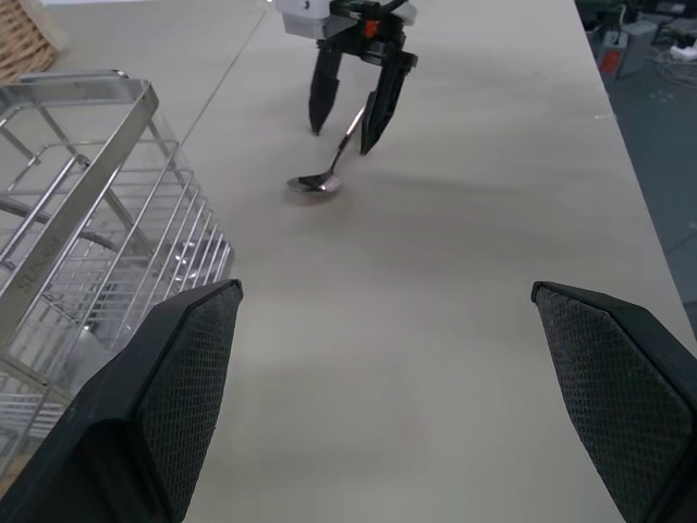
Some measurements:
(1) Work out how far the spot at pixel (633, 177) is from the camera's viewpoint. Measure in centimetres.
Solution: That's 32.1 centimetres.
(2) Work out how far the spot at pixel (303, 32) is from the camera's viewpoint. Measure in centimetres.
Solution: That's 29.1 centimetres.
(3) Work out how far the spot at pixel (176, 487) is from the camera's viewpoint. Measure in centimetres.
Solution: That's 6.6 centimetres.
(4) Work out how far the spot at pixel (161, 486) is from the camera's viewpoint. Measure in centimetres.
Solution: That's 6.2 centimetres.
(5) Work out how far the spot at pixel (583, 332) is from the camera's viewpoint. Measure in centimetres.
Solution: That's 8.2 centimetres.
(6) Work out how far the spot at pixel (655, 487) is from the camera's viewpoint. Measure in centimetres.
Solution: That's 6.1 centimetres.
